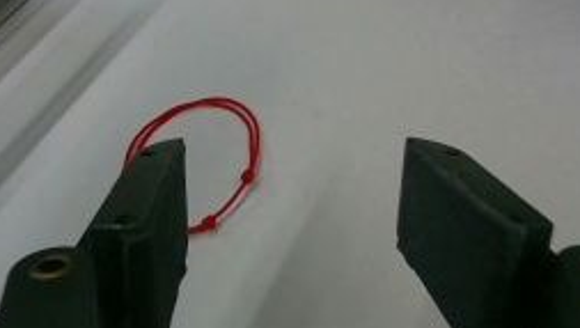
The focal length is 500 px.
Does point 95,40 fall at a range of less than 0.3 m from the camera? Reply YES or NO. YES
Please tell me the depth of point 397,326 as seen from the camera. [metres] 0.14
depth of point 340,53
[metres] 0.20
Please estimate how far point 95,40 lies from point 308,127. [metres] 0.11
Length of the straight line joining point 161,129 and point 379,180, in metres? 0.08
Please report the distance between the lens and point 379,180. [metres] 0.17
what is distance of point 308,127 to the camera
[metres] 0.18
